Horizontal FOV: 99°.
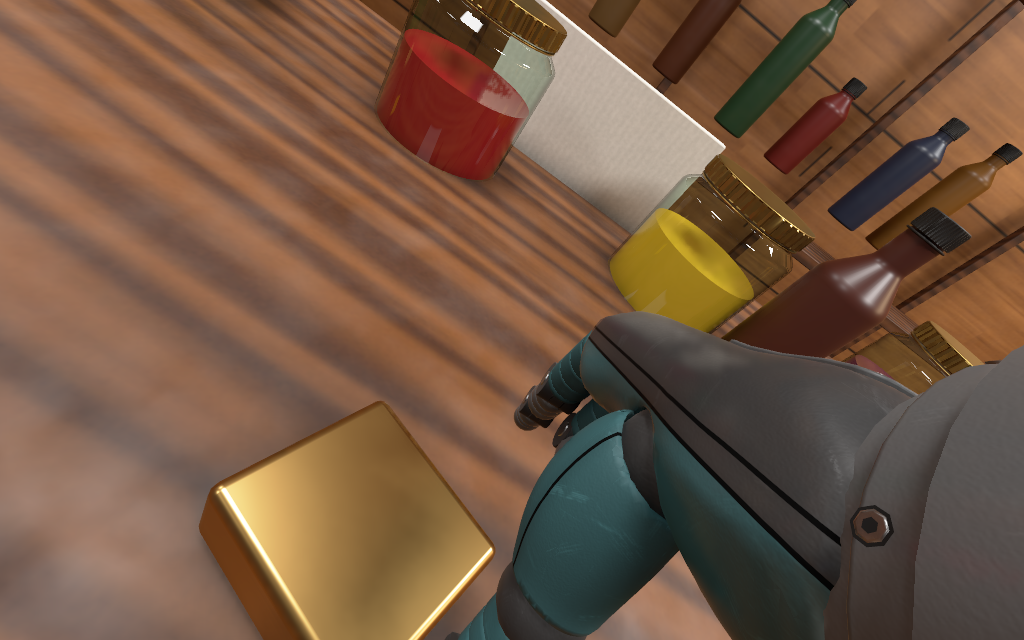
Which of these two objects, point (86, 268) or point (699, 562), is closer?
point (699, 562)

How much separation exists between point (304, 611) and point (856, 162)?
226.9 cm

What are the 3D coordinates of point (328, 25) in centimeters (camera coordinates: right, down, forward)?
(-24.0, -38.6, 57.9)

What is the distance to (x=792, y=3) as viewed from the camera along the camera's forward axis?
1543 mm

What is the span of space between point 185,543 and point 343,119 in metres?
0.399

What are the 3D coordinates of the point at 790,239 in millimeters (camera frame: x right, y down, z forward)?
(280, -81, 445)

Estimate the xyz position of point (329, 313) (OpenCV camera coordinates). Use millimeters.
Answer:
(-115, -4, 279)

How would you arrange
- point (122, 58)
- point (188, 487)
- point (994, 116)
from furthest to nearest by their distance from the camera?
point (994, 116) → point (122, 58) → point (188, 487)

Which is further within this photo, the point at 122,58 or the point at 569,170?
the point at 569,170

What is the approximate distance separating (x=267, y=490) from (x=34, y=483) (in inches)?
3.28

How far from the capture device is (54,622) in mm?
142

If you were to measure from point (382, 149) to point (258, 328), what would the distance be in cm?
26.8

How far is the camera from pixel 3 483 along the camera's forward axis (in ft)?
0.511

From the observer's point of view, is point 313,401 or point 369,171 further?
point 369,171

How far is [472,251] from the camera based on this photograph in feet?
1.359

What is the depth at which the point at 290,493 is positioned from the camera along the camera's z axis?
0.165 meters

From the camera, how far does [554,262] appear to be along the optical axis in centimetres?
48.9

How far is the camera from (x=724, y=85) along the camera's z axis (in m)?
1.720

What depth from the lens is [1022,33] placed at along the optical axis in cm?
144.6

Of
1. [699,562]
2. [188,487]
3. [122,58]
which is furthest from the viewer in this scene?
[122,58]

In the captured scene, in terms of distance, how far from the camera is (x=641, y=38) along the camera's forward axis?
1704mm

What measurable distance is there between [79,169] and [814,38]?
1324 mm

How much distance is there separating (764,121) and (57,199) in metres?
2.090
